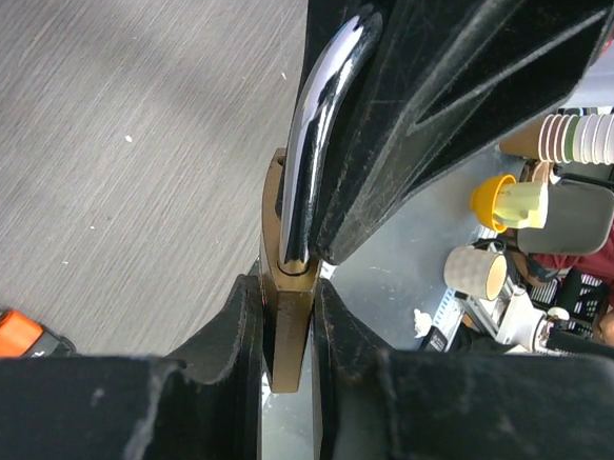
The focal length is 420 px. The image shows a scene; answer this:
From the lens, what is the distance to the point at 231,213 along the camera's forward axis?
437 millimetres

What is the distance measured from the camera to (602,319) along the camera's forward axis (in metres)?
2.058

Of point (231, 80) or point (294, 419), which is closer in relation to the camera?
point (231, 80)

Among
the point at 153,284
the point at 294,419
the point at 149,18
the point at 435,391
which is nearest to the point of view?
the point at 435,391

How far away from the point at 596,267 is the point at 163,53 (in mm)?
2212

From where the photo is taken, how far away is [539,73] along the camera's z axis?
103 mm

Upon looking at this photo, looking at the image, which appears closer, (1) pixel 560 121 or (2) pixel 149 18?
(2) pixel 149 18

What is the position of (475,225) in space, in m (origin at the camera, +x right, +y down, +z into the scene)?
(0.350, -0.009, 0.866)

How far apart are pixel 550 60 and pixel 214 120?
0.343 m

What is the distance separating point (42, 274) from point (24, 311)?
31mm

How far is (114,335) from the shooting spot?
371mm

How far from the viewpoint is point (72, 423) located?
30mm

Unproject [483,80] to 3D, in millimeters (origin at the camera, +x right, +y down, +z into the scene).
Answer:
(36, -31, 85)

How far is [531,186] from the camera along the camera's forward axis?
2.447ft

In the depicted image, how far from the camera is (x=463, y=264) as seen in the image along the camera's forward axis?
772 mm

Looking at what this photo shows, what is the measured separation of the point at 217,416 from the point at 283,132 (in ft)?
1.433

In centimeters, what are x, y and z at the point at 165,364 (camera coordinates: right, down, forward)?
(-1.2, 1.2, 3.6)

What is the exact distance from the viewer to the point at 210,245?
1.394 ft

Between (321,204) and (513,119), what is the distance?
5.4 cm

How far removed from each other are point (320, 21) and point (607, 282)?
2.396 meters

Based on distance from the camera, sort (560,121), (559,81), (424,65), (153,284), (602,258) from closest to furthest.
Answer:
(424,65) < (559,81) < (153,284) < (560,121) < (602,258)

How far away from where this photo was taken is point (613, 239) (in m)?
1.862
